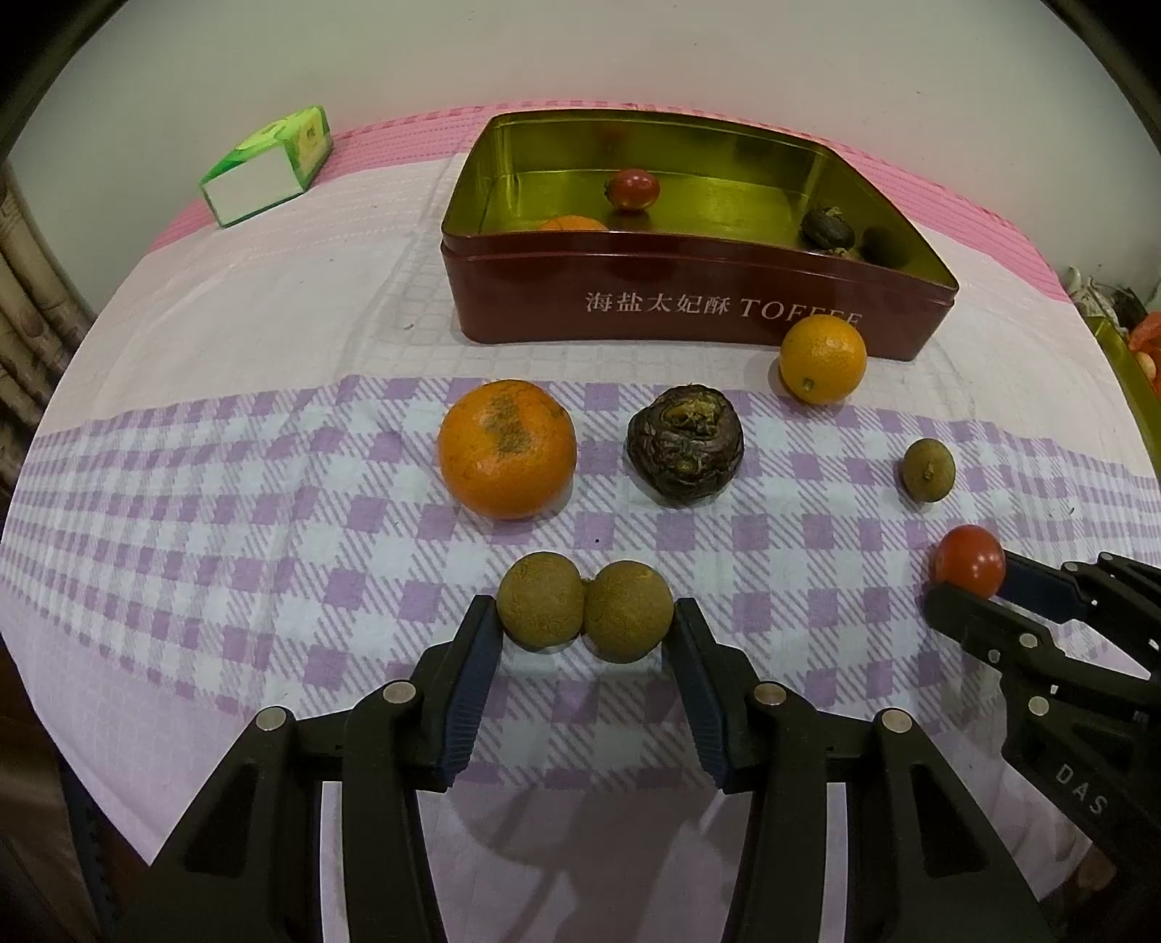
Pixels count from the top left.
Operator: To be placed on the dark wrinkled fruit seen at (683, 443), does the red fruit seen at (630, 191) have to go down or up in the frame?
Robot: Down.
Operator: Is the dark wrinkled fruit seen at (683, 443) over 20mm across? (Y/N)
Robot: Y.
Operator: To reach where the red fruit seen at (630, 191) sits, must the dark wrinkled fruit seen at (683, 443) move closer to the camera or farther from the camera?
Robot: Farther.
